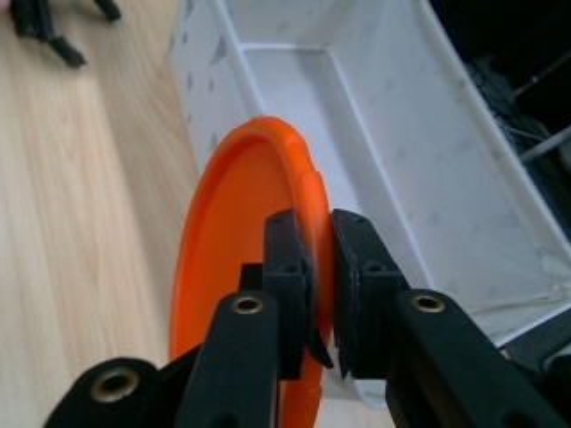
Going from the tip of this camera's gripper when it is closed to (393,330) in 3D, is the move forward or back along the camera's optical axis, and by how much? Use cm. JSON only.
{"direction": "back", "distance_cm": 3.9}

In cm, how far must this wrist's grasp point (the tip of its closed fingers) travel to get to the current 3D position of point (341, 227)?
1.6

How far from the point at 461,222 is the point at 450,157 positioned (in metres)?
0.081

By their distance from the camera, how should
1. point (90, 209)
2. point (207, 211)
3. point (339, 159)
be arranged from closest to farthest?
point (207, 211), point (90, 209), point (339, 159)

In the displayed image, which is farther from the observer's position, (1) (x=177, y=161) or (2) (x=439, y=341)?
(1) (x=177, y=161)

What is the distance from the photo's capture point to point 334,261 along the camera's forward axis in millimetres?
95

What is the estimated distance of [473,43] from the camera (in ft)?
6.436

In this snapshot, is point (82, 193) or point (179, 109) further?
point (179, 109)

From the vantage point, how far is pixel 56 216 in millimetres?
396

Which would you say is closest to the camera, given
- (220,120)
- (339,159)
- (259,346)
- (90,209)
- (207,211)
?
(259,346)

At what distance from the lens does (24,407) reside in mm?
330

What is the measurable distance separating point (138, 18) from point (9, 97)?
0.204 m

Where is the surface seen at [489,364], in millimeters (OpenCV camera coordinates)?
(29, 22, 55)

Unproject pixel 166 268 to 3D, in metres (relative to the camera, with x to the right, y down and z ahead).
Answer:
(-0.128, 0.059, 0.418)

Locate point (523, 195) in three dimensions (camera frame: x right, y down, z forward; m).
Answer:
(0.249, -0.020, 0.404)

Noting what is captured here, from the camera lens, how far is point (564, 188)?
1878mm

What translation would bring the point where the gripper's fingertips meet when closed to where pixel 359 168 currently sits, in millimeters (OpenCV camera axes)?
(100, -73, 454)

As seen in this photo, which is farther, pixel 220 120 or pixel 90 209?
pixel 90 209

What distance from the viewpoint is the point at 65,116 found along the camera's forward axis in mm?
440

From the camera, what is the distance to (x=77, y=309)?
372mm

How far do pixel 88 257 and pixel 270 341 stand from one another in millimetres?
387

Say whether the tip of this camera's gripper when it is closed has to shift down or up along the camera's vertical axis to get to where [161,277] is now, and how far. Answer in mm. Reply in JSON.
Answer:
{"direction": "down", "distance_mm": 61}

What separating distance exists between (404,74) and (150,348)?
0.454 meters

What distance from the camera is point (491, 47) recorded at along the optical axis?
6.648 feet

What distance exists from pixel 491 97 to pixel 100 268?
82.77 inches

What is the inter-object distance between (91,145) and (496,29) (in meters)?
2.122

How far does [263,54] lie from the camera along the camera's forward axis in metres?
0.586
